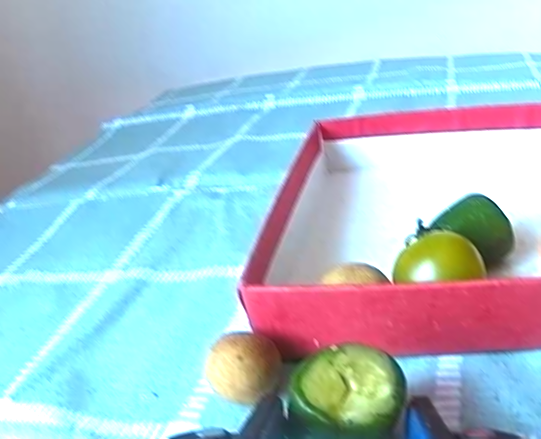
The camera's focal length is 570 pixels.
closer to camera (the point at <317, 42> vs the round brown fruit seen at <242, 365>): the round brown fruit seen at <242, 365>
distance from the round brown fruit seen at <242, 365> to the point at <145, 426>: 4.5 cm
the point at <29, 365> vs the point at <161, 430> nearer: the point at <161, 430>
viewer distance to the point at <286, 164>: 40.9 cm
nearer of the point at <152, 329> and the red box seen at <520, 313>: the red box seen at <520, 313>
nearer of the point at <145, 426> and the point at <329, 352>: the point at <329, 352>
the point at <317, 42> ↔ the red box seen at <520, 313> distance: 76.7 cm
